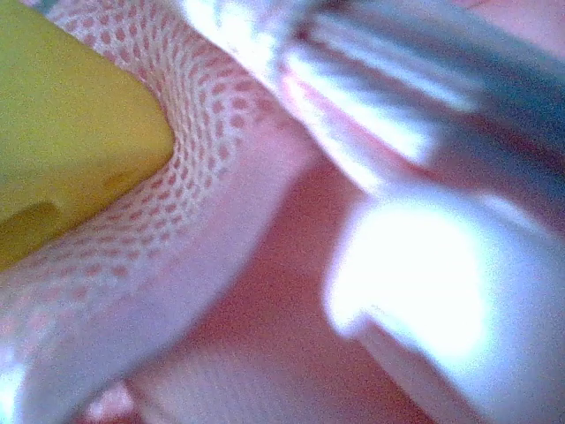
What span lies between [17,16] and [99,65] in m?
0.01

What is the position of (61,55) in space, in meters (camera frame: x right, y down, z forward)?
(-0.030, -0.022, 0.046)

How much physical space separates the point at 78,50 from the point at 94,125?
1.3 cm

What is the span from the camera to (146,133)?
5.5 cm

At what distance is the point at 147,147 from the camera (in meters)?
0.05

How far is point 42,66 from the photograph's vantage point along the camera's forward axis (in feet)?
0.14

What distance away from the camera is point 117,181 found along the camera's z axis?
0.169 feet

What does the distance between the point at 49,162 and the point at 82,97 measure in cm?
1.3

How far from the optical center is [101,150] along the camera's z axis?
0.05 meters

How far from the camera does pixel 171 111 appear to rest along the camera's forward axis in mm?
62

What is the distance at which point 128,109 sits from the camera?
5.4 cm

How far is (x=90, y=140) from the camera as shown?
45 millimetres

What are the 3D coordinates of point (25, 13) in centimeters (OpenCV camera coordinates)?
(-3.3, -2.6, 4.4)

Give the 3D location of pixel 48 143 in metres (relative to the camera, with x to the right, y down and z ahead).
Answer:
(-0.027, -0.008, 0.039)

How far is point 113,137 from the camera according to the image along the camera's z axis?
0.159 ft
